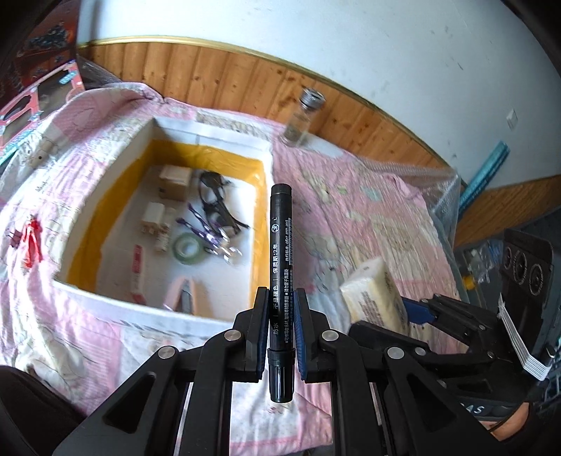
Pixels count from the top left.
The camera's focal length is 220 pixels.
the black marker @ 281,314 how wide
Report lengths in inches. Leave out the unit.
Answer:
0.5
